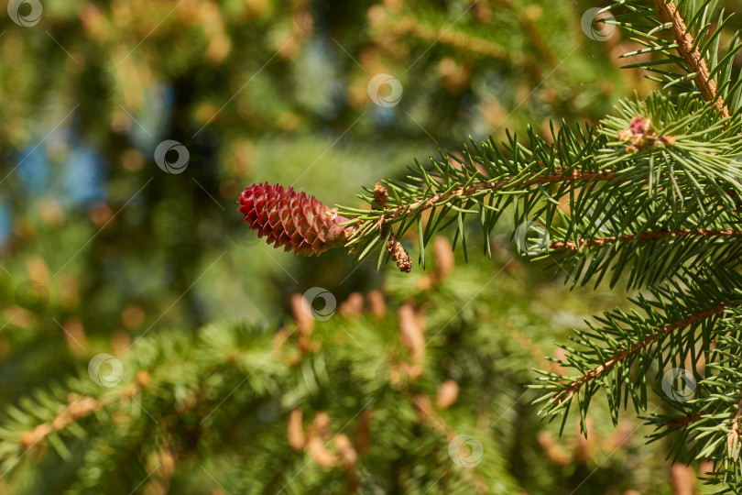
The pink spruce cone at 292,219 has a width of twenty millimetres.
The real-world distance between the conifer tree branch at 493,188 and the pink spruce cone at 292,219 is approximately seventy-three millimetres.
The longest side of the pink spruce cone at 292,219 is approximately thirty-nine millimetres.
